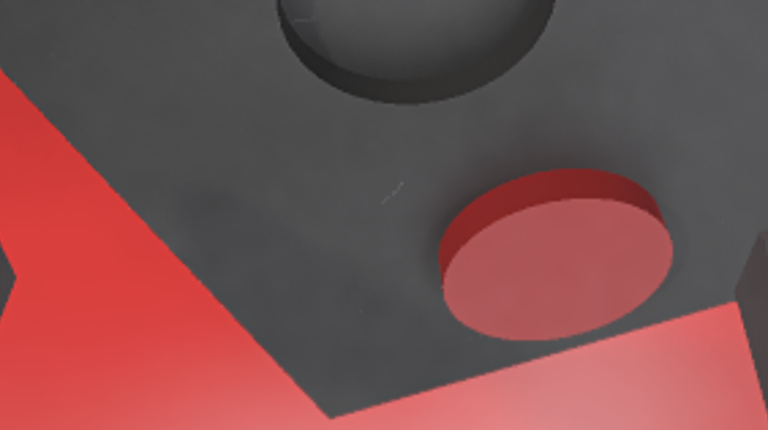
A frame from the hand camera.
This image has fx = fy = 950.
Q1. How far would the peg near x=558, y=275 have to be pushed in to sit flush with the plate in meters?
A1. 0.008 metres

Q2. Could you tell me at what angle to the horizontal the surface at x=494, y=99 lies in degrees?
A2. 1 deg

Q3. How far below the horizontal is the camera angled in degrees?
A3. 40 deg

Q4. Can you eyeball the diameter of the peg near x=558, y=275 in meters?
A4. 0.049 metres

